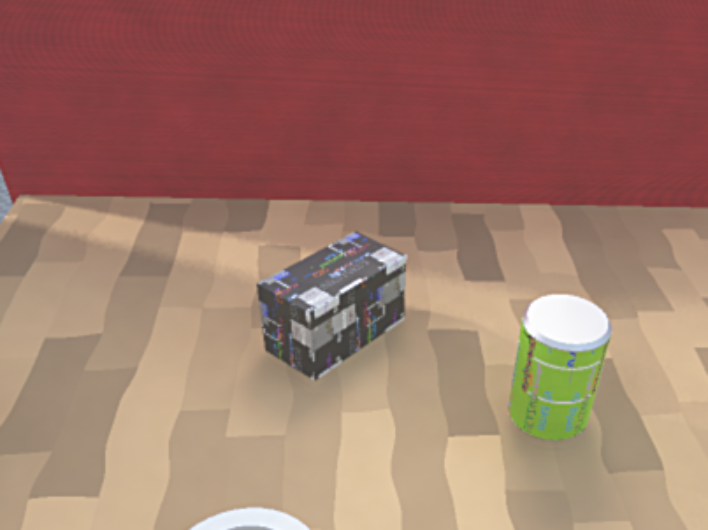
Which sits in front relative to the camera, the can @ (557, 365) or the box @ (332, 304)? can
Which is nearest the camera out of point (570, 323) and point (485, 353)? point (570, 323)
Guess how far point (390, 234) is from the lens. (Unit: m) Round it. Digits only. 0.90
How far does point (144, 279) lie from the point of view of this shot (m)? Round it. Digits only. 0.82
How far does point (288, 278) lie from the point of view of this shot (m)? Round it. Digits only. 0.68
